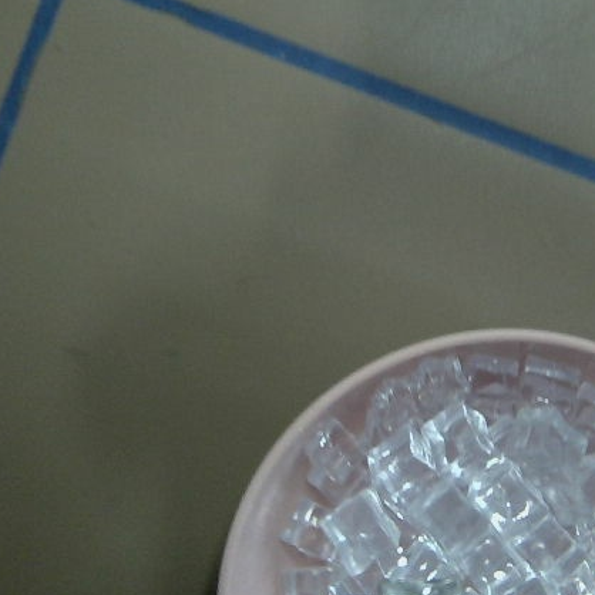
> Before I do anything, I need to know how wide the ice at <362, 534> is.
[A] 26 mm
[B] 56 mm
[A]
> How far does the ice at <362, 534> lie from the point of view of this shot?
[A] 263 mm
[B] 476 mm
[A]
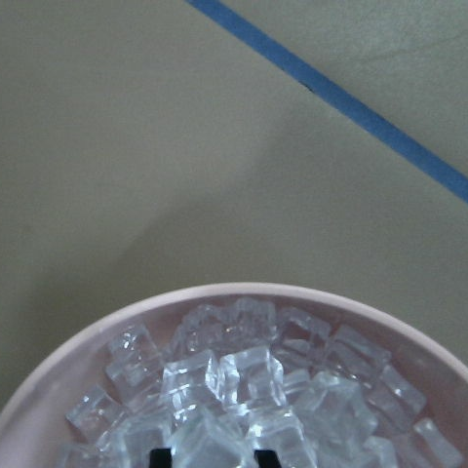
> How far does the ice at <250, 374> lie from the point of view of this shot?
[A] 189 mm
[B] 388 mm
[A]
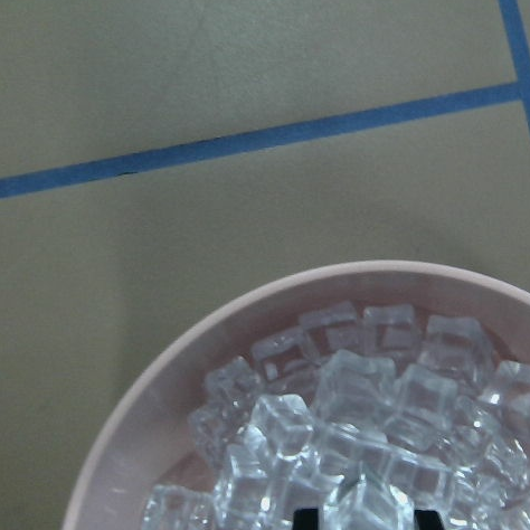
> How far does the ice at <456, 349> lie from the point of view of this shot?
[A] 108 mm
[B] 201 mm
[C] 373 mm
[B]
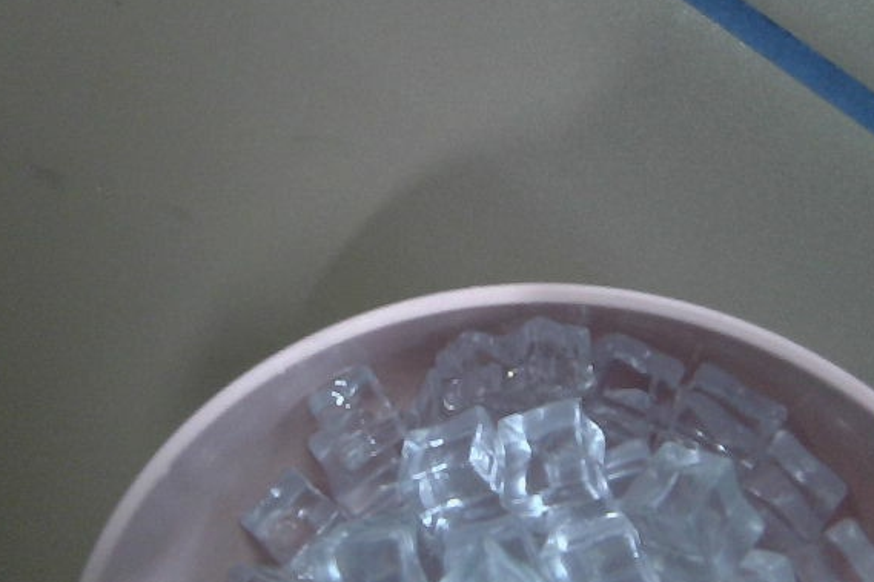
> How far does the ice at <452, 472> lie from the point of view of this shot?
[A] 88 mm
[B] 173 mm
[B]
